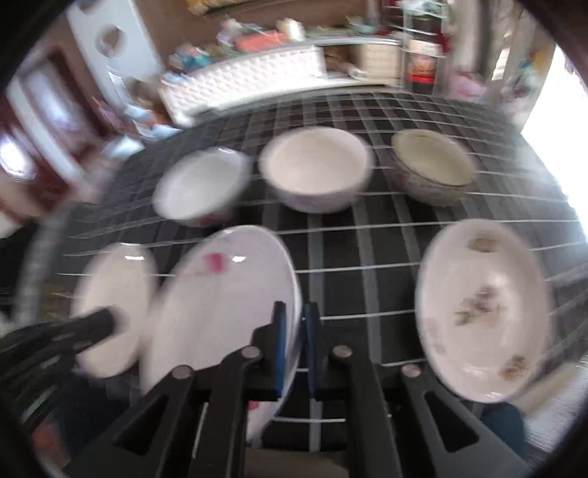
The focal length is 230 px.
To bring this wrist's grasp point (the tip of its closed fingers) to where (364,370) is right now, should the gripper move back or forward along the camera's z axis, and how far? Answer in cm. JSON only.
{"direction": "back", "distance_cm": 6.4}

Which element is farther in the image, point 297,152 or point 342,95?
point 342,95

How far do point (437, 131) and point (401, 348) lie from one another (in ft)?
1.206

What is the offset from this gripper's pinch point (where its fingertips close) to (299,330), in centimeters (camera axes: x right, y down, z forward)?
(0.2, 0.5, -1.9)

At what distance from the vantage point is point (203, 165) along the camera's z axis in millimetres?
274

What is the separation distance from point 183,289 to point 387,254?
0.644 ft

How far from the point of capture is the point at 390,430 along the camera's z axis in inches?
1.57

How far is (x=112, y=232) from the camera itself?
328mm

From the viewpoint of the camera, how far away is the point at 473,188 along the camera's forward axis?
0.768 ft

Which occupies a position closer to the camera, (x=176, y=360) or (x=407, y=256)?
(x=176, y=360)

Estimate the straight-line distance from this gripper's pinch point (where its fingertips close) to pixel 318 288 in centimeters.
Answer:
8.7

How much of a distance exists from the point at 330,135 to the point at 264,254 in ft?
0.596

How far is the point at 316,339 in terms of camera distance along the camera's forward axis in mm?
87

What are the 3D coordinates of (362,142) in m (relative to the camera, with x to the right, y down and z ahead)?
(0.074, -0.117, 0.218)

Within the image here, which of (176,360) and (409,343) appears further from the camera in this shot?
(409,343)

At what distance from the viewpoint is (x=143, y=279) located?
22.8cm

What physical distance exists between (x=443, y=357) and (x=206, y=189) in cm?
33.0

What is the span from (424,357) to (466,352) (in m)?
0.045

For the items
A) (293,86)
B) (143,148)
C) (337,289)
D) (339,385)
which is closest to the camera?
(339,385)

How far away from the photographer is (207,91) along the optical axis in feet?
4.095

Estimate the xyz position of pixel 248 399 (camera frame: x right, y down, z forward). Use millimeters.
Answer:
(-15, 49, 61)

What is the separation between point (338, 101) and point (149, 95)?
209.8cm

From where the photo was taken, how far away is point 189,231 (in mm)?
281

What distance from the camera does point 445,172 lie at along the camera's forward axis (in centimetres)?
21.7

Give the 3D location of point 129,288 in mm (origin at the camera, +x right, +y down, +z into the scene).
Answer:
(-215, 51, 233)

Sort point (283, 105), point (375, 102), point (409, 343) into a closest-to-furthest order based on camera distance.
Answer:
point (409, 343) < point (375, 102) < point (283, 105)

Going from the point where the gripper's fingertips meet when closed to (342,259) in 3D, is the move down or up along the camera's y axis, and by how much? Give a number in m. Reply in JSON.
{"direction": "up", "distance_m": 0.026}
